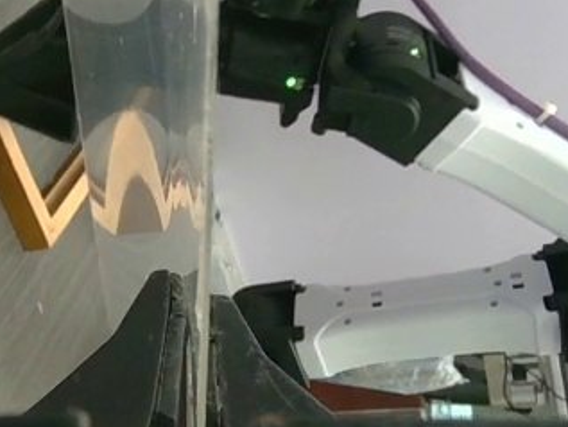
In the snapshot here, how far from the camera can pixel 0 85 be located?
437mm

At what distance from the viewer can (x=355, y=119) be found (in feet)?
1.48

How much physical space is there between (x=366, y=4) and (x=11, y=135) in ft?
1.48

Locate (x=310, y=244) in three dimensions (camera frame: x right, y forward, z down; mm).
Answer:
(30, 973, 38)

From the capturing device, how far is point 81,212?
609mm

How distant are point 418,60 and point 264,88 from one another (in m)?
0.09

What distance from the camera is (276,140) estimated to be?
0.91 m

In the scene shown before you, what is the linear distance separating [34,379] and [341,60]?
28.9 centimetres

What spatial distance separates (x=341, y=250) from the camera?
97.2cm

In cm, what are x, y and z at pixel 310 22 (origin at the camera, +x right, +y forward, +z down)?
(1.4, 43.5, -10.7)

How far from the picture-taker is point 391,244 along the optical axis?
3.154 feet

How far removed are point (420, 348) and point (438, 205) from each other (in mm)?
351

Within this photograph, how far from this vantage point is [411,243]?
3.137 ft

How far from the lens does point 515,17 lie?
815mm

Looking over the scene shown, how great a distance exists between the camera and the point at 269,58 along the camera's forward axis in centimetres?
44.2

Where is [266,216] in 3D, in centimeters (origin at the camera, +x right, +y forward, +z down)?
(-2.5, 95.7, 0.3)
